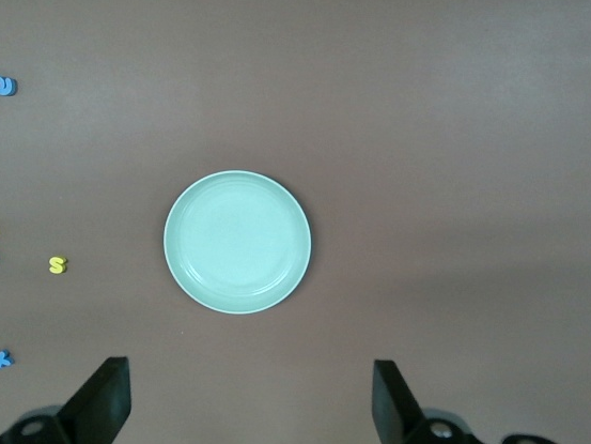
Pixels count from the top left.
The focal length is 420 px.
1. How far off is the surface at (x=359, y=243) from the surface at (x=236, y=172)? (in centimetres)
19.6 centimeters
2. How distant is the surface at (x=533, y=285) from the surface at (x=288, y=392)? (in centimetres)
38.8 centimeters
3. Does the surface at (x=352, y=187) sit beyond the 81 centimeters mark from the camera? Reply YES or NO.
NO
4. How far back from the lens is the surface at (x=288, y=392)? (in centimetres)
62.3 centimeters
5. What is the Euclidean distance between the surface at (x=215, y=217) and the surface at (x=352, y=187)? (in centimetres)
19.2 centimeters
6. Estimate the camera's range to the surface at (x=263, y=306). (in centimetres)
57.6 centimeters
